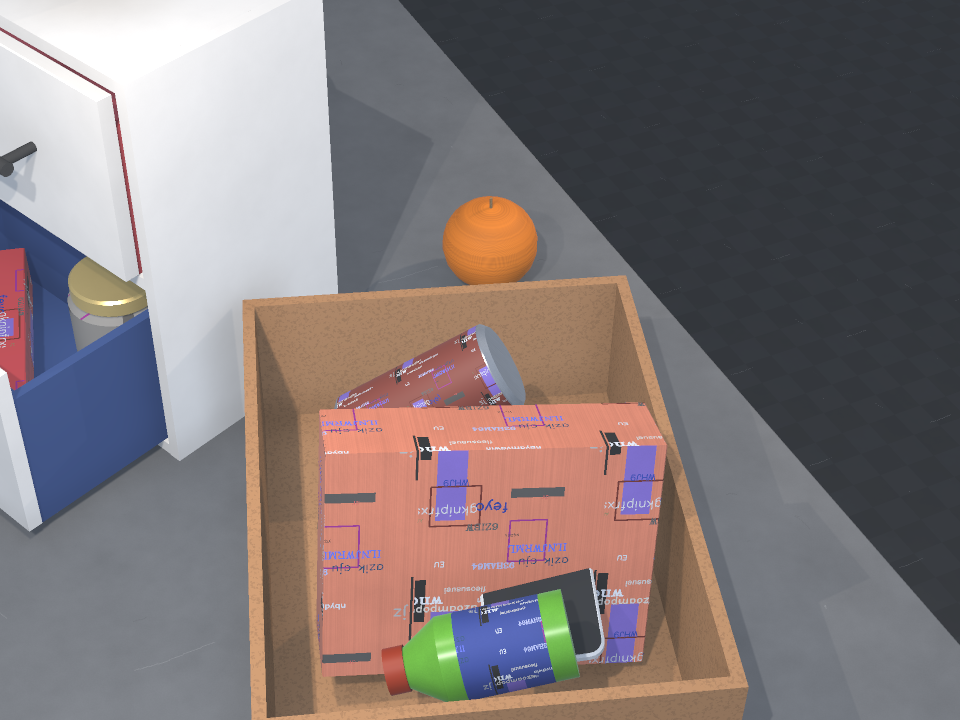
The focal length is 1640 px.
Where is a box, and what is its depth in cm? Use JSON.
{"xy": [480, 517], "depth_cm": 106.6}
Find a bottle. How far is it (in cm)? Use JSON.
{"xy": [486, 651], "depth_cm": 101.1}
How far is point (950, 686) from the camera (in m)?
1.15
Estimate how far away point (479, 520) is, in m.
1.07
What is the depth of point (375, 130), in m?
1.65
